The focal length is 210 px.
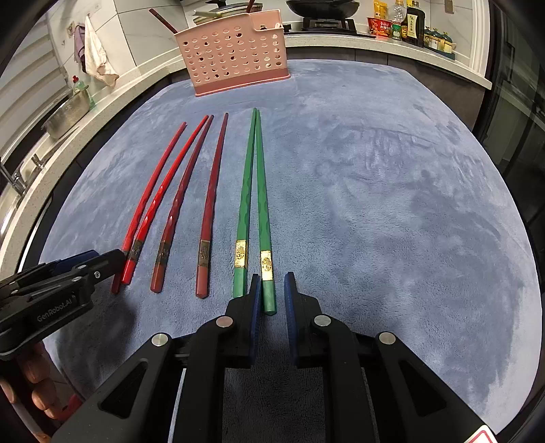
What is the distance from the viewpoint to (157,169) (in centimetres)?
21.1

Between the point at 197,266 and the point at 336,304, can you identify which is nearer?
the point at 336,304

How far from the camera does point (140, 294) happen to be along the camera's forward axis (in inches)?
5.23

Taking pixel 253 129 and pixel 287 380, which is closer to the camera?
pixel 287 380

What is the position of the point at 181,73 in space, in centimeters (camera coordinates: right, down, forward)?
(-35.0, -59.0, 58.0)

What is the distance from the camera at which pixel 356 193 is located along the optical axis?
15.2 cm

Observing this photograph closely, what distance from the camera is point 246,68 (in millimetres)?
292

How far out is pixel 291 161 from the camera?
0.598 feet

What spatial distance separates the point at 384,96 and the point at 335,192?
0.768 ft

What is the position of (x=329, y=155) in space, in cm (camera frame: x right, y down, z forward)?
(5.0, -6.7, 18.0)

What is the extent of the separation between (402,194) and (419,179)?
0.03 meters

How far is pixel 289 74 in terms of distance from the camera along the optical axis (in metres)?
0.32

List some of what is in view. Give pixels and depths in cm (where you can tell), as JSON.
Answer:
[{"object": "pink perforated basket", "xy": [235, 58], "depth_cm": 27.2}, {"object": "wok", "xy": [323, 6]}]

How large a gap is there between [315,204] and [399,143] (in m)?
0.13

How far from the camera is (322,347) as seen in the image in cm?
6.3

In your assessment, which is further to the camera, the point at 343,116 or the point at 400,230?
the point at 343,116

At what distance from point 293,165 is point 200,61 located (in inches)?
11.73

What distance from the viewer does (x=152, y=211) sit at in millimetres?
172
